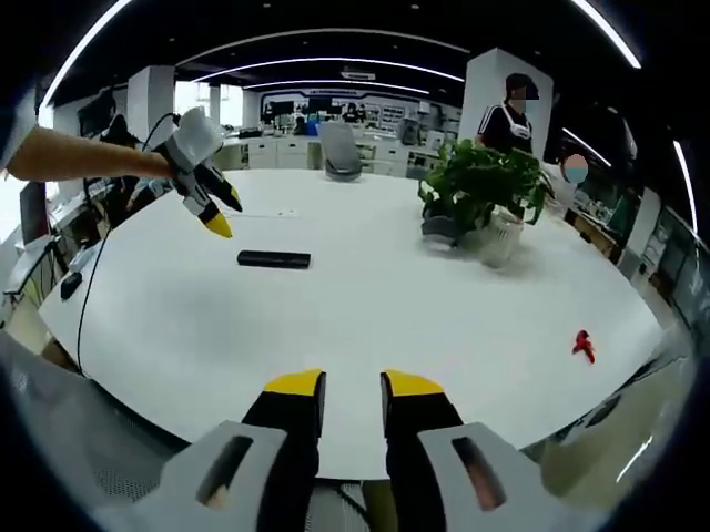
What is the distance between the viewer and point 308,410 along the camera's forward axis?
0.079m

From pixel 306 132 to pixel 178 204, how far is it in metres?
2.917

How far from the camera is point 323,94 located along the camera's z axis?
4.461 metres

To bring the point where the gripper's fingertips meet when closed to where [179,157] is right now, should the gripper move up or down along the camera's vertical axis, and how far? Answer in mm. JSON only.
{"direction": "up", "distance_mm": 201}

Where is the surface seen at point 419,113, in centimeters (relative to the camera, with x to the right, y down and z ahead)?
(153.5, -352.0, 442.6)

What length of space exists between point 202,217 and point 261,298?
16.3 centimetres

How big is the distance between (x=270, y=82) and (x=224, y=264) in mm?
6244

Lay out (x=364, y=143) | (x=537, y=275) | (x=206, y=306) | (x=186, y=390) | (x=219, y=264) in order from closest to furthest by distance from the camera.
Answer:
(x=186, y=390) → (x=206, y=306) → (x=219, y=264) → (x=537, y=275) → (x=364, y=143)

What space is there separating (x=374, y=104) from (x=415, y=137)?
259.0cm

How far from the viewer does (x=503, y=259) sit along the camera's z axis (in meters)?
0.485

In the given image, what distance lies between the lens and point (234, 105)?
4219 mm

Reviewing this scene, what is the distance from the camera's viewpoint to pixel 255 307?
0.349 m

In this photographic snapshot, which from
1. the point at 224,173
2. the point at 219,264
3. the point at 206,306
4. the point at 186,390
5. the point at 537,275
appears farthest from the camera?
the point at 224,173

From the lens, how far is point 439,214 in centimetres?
58.5

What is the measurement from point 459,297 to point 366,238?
0.852ft

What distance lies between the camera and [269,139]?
2423mm

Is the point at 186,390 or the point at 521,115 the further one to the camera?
the point at 521,115

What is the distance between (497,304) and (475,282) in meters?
0.073

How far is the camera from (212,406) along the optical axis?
0.674ft

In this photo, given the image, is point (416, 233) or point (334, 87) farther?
point (334, 87)

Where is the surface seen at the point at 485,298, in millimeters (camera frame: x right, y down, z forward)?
(263, 66, 412)

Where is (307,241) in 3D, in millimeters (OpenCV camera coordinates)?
(-105, -57, 531)

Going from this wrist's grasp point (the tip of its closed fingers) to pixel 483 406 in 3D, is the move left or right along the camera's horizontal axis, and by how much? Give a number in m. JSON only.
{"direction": "right", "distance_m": 0.159}

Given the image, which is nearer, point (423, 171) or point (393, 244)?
point (393, 244)

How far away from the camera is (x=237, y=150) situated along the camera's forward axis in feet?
9.344

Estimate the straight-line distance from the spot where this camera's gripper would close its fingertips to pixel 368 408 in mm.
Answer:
155

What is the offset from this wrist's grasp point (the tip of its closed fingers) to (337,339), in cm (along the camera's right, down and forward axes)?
(-3.3, 4.9, 19.1)
